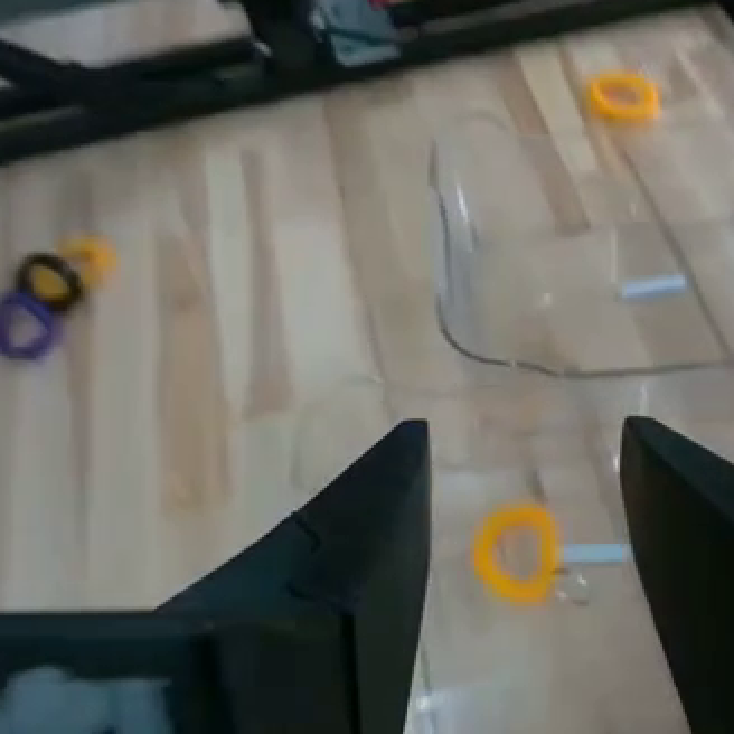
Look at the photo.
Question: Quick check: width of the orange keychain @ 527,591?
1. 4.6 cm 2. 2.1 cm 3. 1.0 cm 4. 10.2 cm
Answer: 1.

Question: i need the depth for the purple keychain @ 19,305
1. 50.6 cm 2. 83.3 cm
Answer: 1.

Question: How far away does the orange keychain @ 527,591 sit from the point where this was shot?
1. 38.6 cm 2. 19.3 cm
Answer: 1.

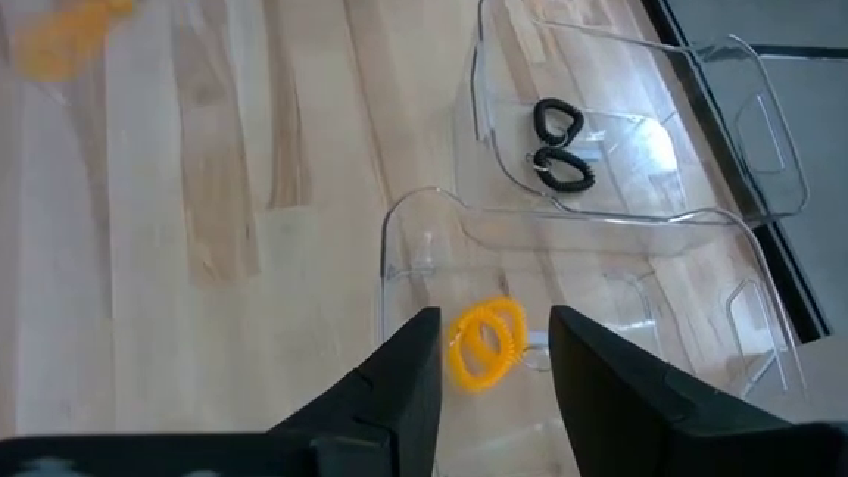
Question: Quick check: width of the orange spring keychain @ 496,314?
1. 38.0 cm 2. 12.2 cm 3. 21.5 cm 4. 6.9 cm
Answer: 4.

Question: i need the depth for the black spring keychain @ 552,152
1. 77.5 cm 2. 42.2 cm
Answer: 2.

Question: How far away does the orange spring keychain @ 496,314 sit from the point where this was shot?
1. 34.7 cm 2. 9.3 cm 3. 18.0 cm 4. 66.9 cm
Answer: 1.

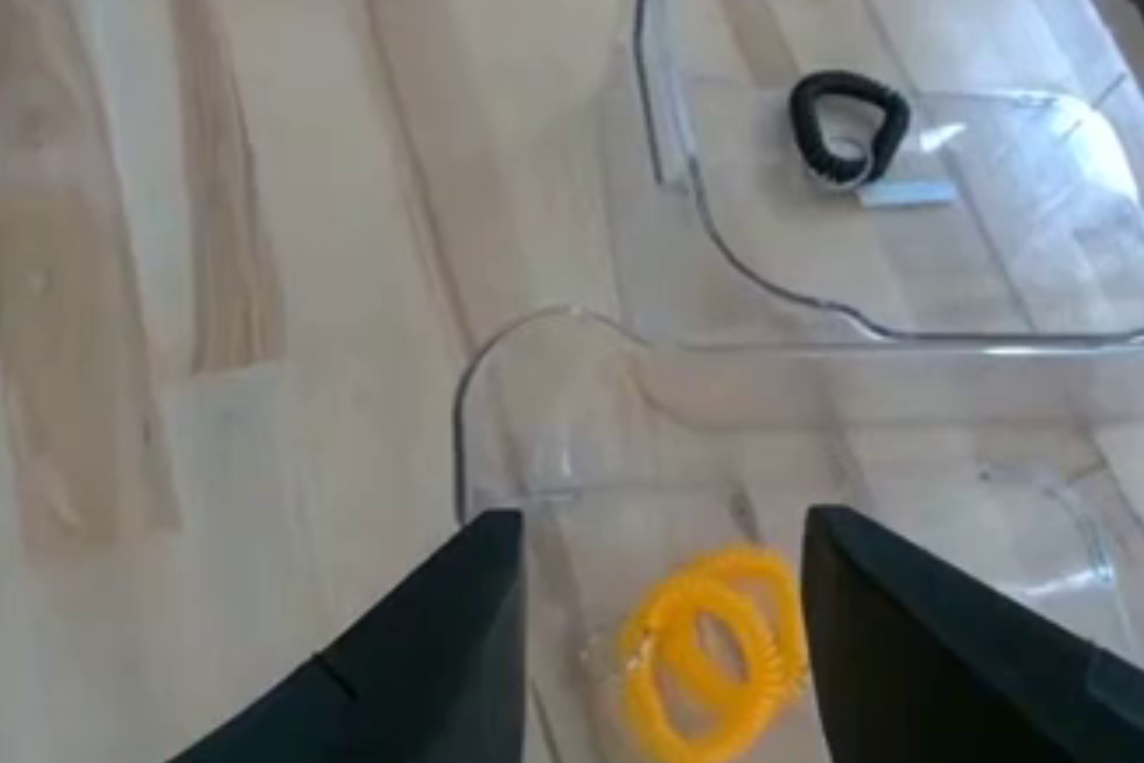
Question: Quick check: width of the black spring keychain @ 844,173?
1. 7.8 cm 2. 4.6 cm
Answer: 2.

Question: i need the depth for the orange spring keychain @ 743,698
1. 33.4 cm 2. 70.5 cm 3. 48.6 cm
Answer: 1.

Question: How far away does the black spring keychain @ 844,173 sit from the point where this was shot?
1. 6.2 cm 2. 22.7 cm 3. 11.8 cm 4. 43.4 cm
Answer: 4.

